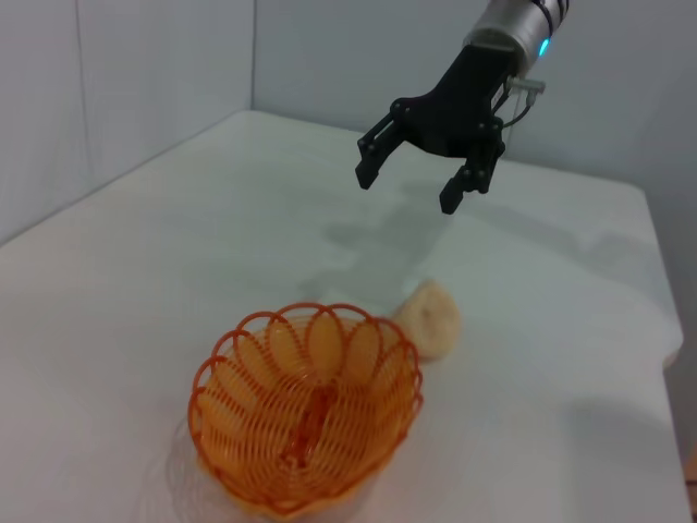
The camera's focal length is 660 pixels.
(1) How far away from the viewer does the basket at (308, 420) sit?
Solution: 0.432 m or so.
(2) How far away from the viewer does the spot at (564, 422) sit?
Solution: 0.471 m or so.
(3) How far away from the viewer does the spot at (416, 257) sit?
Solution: 0.660 m or so.
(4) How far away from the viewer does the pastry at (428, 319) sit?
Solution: 0.496 m or so.
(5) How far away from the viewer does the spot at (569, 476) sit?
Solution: 0.426 m or so.
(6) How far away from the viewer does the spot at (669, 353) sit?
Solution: 0.563 m or so.
